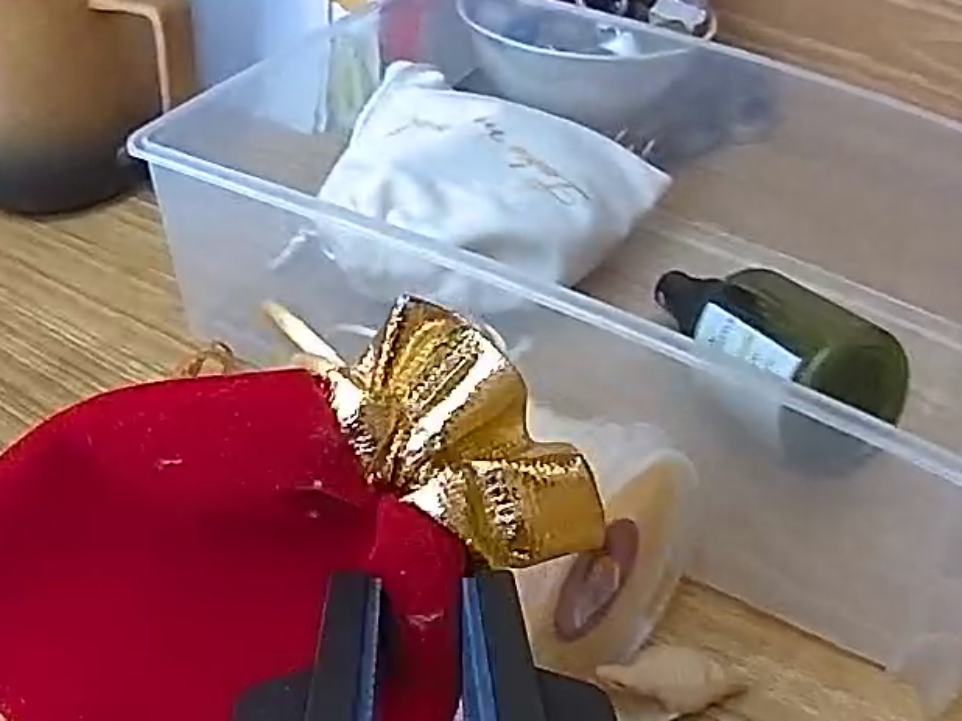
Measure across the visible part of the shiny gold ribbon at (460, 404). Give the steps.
True size ≈ 2.4 cm
Opposite edges: (367, 477), (512, 365)
Apparent size = sqrt((512 - 367)^2 + (477 - 365)^2) = 183 px
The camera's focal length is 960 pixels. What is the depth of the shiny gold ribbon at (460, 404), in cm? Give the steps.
Distance = focal length * true size / apparent size = 960 * 2.4 / 183 = 12.6 cm
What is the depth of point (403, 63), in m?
0.34
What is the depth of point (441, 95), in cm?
32.5
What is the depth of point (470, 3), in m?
0.35
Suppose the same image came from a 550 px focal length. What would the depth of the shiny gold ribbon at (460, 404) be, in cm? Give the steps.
Distance = focal length * true size / apparent size = 550 * 2.4 / 183 = 7.2 cm
